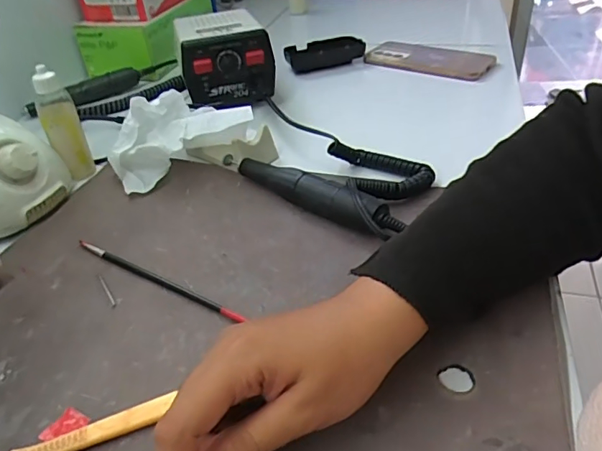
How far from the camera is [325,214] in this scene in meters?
0.387

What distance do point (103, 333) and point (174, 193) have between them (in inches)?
6.05

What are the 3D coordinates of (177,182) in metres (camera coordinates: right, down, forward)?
(-0.113, -0.040, 0.444)

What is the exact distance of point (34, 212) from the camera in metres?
0.401

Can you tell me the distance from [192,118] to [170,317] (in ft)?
0.637

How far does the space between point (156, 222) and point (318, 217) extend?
0.132 meters

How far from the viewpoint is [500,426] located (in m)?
0.248

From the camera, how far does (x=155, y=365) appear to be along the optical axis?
0.286 metres

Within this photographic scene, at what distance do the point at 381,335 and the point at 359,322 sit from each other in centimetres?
1.1

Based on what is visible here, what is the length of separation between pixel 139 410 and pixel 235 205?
0.647ft

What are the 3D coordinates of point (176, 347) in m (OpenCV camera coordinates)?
(-0.075, 0.074, 0.295)

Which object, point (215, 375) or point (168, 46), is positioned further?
point (168, 46)

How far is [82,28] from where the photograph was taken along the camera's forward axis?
63.8 centimetres

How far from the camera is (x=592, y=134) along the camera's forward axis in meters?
0.288

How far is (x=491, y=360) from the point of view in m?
0.277

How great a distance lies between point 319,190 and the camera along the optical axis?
37.9 cm

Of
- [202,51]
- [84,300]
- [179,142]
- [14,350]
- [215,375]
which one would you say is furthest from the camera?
[202,51]

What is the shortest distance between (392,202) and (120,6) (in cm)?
46.9

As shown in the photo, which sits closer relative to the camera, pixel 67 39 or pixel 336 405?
pixel 336 405

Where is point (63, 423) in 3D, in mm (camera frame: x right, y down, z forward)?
(-126, 105, 259)

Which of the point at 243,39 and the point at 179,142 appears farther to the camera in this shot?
the point at 243,39

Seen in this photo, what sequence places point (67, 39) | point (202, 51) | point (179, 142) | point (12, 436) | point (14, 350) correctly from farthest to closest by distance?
1. point (67, 39)
2. point (202, 51)
3. point (179, 142)
4. point (14, 350)
5. point (12, 436)

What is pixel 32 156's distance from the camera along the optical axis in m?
0.389
